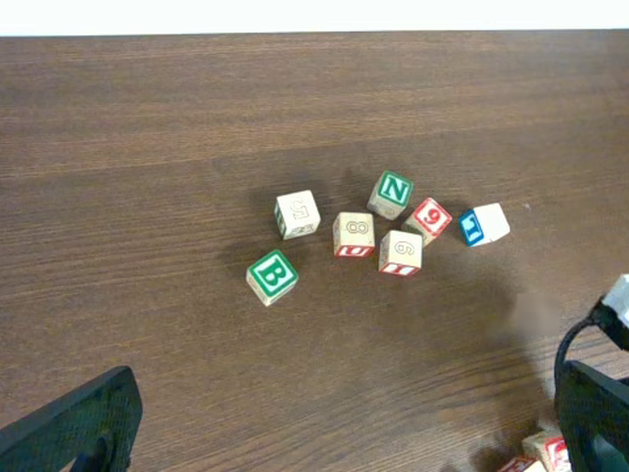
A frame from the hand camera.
Distance between the spot at pixel (x=315, y=369) and the spot at pixel (x=270, y=428) please
(Unit: metres) Digits only.
Answer:
0.055
what is distance of the spot at pixel (x=270, y=428) to the camera
(Unit: metres) Digits only.
Answer:
0.325
From the camera, how far is the spot at pixel (x=171, y=25)? (Unit: metres) Digits only.
Answer:
0.439
Roughly how much farther back than the spot at pixel (x=620, y=332) is the spot at pixel (x=30, y=150)? (Unit: metres) Digits only.
Answer:
0.074
How far away from the viewer does the spot at pixel (x=315, y=369) sit? (Unit: metres) Digits only.
Answer:
0.346
I'd like the distance from the camera to the spot at pixel (x=177, y=272). (Unit: metres) Digits only.
Answer:
0.356
Measure the spot at pixel (x=171, y=25) to the spot at pixel (x=177, y=272), straight line. (Unit: metres) Digits only.
Answer:
0.257
Depth to the spot at pixel (x=254, y=420), please. (Unit: metres) Digits only.
Answer:
0.325
